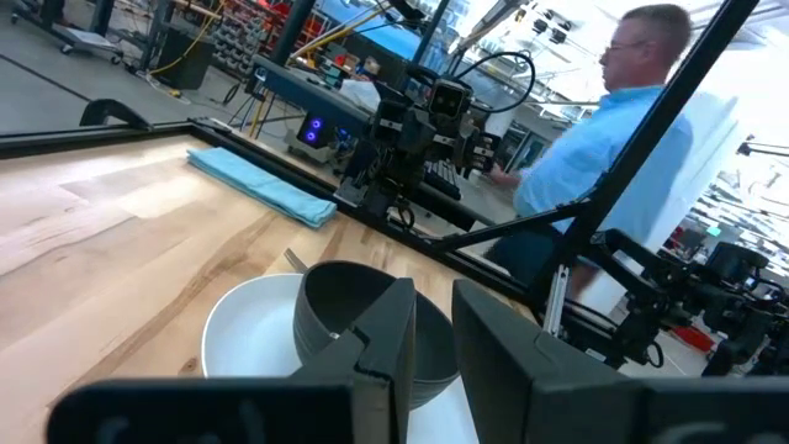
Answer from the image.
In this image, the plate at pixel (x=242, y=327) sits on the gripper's left.
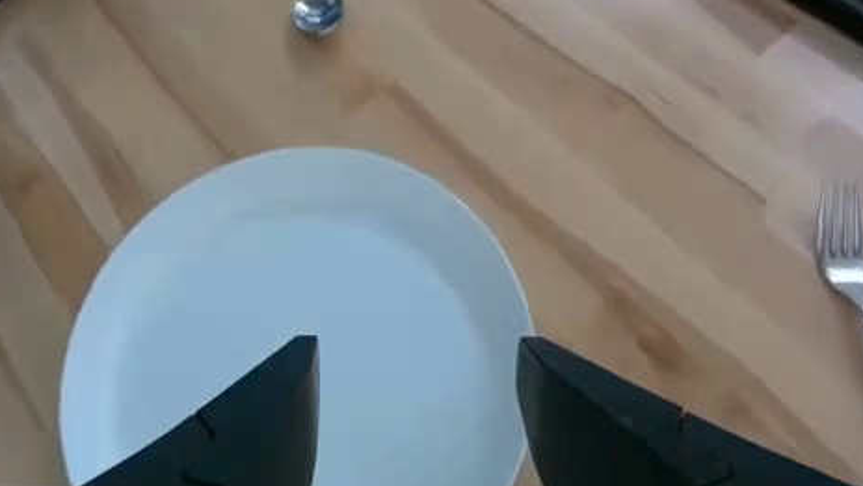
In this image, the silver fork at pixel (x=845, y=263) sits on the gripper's right.
